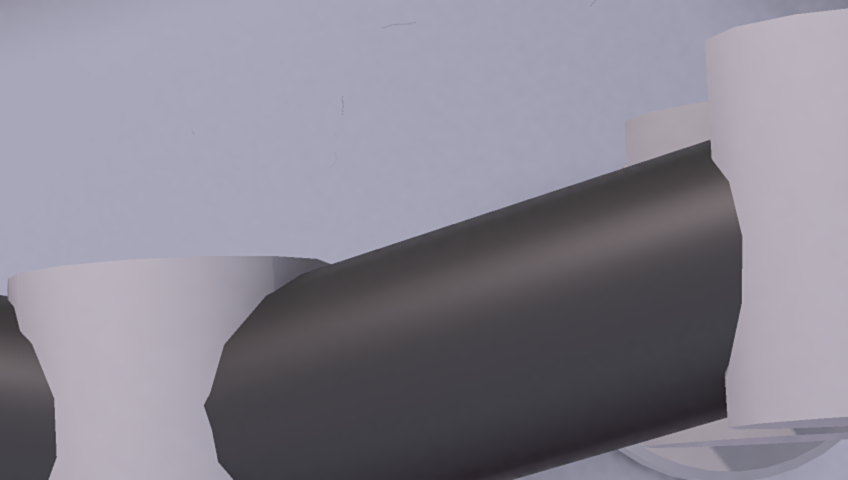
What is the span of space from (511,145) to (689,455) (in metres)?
0.149

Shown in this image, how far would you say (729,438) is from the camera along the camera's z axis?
1096 millimetres

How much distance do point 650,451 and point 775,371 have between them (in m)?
0.358

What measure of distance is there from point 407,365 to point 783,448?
0.337m

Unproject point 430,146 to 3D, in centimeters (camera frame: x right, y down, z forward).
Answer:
(0.3, -3.8, 132.5)

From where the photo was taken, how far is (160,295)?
1.017 m

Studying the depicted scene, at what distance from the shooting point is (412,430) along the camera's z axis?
3.250 feet

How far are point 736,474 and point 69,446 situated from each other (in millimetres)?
355

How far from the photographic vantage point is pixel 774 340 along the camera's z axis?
92.8cm

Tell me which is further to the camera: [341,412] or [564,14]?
[564,14]

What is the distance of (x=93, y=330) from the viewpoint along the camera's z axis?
1021mm

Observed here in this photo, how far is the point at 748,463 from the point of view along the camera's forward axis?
1.283 meters

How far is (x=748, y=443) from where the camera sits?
1.173 meters

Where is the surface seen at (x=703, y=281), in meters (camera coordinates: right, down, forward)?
(0.082, 0.012, 0.946)

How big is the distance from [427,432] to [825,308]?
14.1 centimetres

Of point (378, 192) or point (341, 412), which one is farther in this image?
point (378, 192)

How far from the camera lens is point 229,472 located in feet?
3.330

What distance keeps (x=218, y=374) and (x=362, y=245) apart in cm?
30.9

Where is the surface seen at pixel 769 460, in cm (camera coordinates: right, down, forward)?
(13.8, 8.8, 128.4)

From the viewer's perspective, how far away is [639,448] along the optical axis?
1283mm
